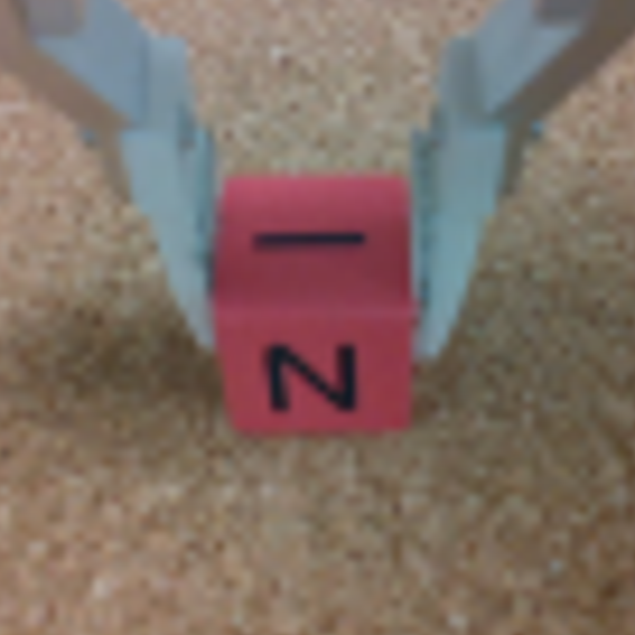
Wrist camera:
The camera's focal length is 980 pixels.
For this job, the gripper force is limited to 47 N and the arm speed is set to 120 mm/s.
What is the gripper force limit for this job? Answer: 47 N
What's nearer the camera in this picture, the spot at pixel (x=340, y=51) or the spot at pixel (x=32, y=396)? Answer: The spot at pixel (x=32, y=396)
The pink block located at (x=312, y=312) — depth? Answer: Around 164 millimeters
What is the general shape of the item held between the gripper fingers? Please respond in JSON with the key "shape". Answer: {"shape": "cube"}
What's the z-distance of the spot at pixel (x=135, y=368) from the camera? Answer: Around 204 millimeters
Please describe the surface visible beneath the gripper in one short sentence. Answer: The surface is tan and speckled, resembling cork.
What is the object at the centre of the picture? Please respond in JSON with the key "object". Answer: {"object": "red block with black markings"}
